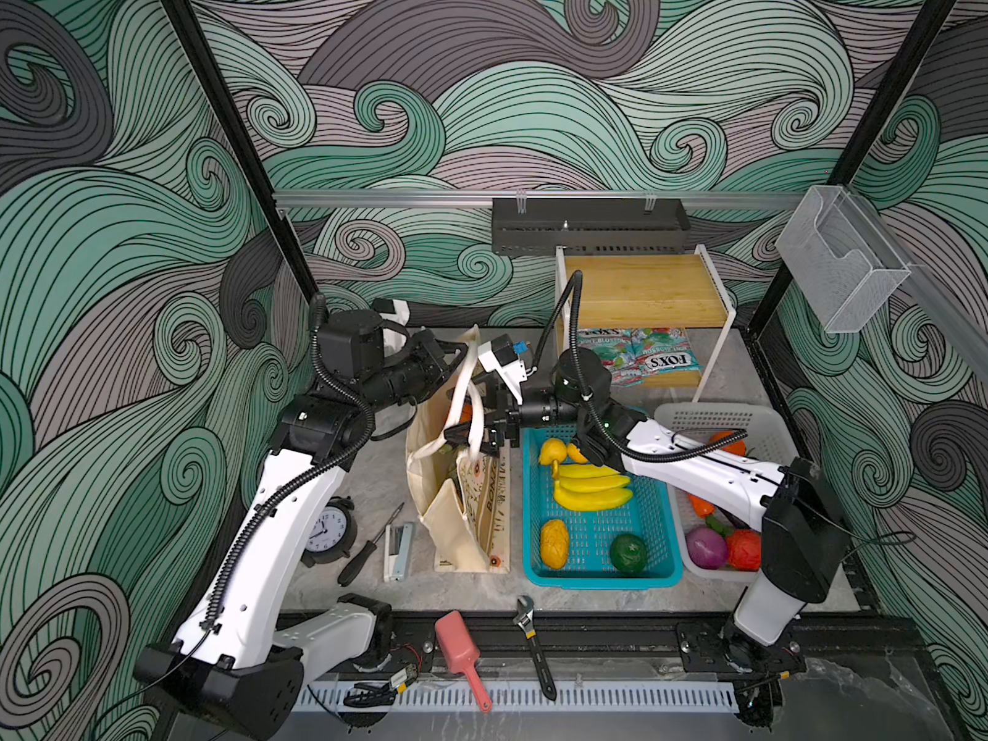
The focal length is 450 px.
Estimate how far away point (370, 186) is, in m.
0.962
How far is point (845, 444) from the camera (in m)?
0.944
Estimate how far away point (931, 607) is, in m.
0.750
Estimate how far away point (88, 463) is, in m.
0.587
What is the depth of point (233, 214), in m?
0.875
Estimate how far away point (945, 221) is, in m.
0.722
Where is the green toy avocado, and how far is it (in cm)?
(628, 552), 80.5 cm
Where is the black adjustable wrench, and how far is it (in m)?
(524, 616), 0.775 m
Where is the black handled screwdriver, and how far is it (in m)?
(367, 551), 0.845 m
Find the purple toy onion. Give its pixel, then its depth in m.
(707, 548), 0.797 m
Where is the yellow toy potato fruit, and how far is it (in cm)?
(555, 541), 81.9 cm
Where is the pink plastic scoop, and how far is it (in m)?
(459, 646), 0.732 m
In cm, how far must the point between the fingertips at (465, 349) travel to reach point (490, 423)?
14.8
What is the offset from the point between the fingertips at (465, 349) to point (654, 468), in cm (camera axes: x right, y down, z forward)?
24.9, 15.2, -12.0
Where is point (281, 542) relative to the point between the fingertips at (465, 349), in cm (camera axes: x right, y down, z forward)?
-13.2, 18.4, -27.0
